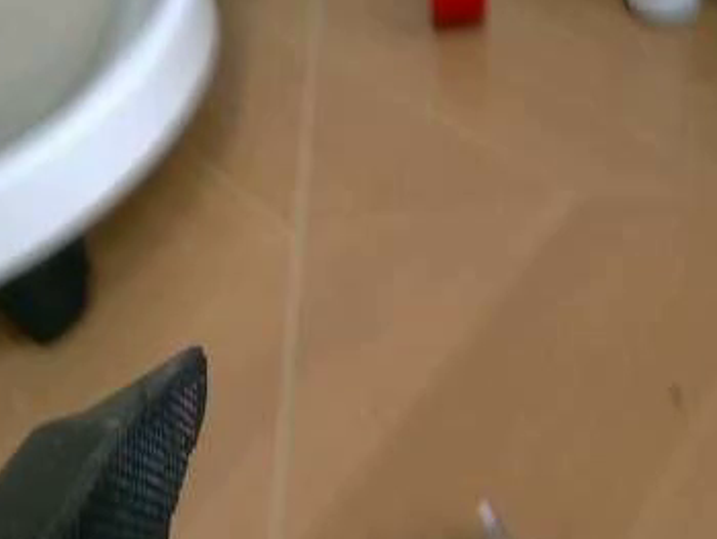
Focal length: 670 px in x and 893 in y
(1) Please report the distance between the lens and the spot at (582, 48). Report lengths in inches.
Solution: 21.9 inches
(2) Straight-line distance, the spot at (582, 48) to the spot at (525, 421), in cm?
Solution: 29.5 centimetres
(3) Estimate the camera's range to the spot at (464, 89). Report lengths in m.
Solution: 0.548 metres
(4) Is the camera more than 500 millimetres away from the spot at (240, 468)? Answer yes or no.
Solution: No
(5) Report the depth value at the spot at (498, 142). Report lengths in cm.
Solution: 50.3 centimetres
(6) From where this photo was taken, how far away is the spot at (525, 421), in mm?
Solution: 365 millimetres
